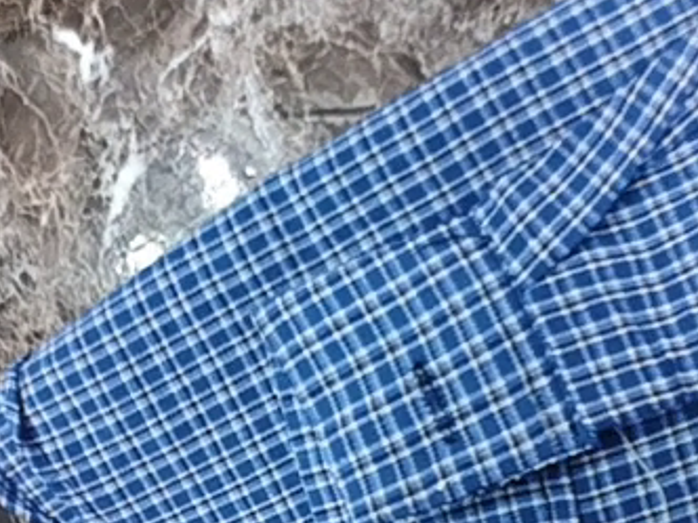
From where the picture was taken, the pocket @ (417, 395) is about 5 in away.
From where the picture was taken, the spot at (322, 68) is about 7 in away.
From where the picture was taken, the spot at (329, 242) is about 6 in away.
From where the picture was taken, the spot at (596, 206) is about 5 in away.
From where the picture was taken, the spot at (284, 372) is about 6 in away.
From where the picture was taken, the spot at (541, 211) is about 5 in away.
